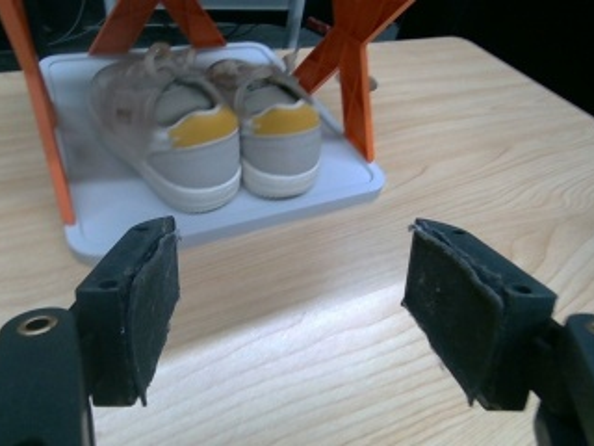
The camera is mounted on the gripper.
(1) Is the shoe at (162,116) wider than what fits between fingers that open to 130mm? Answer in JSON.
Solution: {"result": false}
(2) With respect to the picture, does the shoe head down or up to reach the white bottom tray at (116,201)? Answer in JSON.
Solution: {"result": "down"}
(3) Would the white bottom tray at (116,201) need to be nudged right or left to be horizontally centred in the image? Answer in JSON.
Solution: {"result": "right"}
